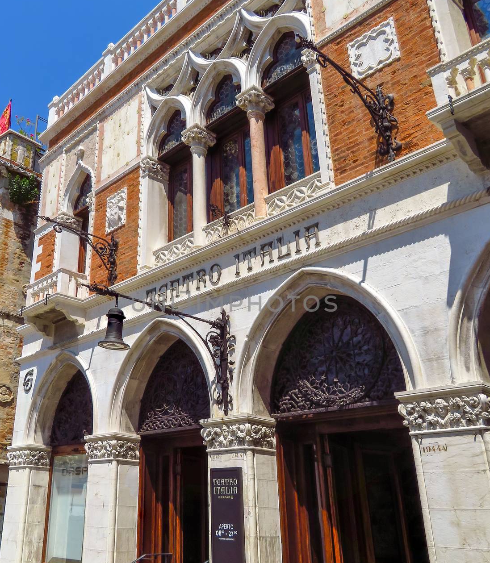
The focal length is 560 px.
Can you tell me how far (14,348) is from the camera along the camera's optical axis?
49.6ft

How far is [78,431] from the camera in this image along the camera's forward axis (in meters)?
10.9

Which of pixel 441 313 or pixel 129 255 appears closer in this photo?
pixel 441 313

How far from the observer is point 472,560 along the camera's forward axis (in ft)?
16.7

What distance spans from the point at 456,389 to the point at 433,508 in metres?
1.19

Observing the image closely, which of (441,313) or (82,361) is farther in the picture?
(82,361)

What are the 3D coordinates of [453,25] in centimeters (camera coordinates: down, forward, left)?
(-310, 697, -252)

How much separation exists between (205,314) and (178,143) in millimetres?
3788

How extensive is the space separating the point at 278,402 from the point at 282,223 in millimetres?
2494

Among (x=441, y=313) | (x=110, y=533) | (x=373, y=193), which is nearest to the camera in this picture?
(x=441, y=313)

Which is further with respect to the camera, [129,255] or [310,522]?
[129,255]

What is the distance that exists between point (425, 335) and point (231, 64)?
6.09m

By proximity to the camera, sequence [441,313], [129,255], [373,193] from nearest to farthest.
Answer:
[441,313]
[373,193]
[129,255]

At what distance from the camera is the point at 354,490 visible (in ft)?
25.1

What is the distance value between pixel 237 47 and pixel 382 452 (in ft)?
23.5

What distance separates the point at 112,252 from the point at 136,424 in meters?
3.35

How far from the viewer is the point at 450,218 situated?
6241 millimetres

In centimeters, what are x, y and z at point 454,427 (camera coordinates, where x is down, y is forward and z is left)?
(143, 552, -205)

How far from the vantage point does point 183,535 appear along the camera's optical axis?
29.8 ft

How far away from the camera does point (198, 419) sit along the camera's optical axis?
8.74m

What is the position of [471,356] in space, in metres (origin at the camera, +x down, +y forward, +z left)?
(0.76, 5.67, -2.27)

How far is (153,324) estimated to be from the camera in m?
9.36

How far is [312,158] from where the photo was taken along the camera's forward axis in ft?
28.1
